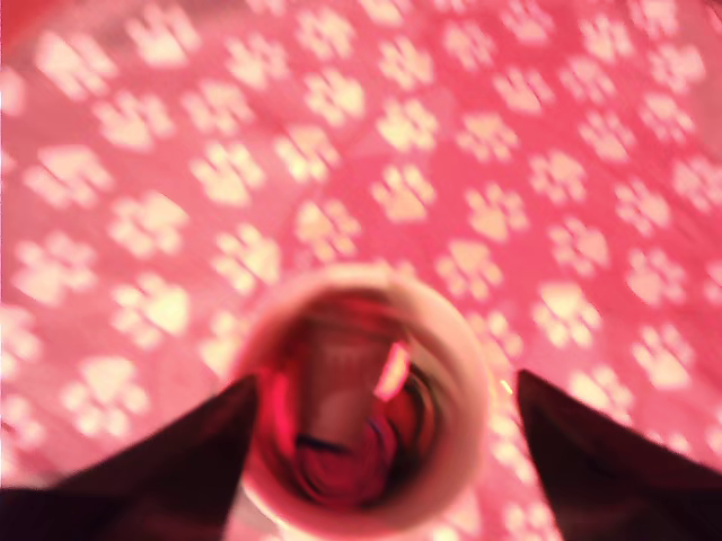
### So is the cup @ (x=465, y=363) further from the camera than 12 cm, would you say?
Yes

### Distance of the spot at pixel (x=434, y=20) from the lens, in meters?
Approximately 0.299 m

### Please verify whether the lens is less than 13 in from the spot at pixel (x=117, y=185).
Yes

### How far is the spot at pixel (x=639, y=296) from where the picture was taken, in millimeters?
Approximately 264 mm

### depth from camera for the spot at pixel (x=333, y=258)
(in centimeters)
Approximately 24.5 cm

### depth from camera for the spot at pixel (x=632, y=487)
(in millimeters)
Approximately 77 mm

